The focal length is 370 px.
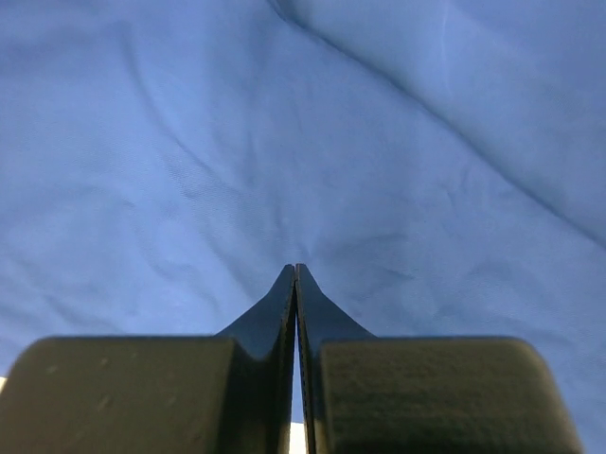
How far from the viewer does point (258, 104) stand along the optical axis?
18.8 centimetres

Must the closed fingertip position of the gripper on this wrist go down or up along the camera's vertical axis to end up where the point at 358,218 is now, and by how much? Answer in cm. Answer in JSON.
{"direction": "up", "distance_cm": 2.4}

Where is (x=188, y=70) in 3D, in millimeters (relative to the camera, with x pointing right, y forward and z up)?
(-59, 194, 83)

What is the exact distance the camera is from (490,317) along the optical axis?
0.18m

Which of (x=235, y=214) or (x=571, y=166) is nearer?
(x=571, y=166)

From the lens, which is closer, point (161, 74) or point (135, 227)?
point (161, 74)

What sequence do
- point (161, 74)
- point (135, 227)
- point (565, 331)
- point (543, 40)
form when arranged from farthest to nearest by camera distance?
point (135, 227) > point (161, 74) > point (565, 331) > point (543, 40)

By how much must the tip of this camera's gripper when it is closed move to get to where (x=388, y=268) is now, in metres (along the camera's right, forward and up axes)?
(0.047, 0.039, -0.002)

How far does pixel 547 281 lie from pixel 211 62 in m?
0.20

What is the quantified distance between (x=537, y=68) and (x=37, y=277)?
314mm

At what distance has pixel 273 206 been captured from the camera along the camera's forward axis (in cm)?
19.6

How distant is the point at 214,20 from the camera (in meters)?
0.18

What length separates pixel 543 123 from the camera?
0.520 feet

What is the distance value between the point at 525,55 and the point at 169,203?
0.19 m

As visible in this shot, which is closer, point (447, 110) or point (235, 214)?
point (447, 110)

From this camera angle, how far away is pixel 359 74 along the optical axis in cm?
17.3

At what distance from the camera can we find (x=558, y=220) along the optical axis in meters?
0.17

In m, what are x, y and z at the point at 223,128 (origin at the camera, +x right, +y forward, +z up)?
(-0.040, 0.195, 0.052)

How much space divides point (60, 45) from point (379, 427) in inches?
10.29

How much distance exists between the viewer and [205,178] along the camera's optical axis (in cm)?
20.3

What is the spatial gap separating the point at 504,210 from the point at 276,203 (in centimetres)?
11.1

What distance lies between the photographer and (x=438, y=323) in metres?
0.19

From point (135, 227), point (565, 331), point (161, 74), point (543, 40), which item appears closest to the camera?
point (543, 40)

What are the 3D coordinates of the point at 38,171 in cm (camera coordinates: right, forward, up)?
(-16.7, 23.2, 3.4)

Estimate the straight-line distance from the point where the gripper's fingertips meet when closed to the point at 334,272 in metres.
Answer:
0.05

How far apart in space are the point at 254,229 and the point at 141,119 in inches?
3.55

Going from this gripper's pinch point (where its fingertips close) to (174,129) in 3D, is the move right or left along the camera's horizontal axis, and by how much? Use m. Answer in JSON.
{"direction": "left", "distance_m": 0.068}
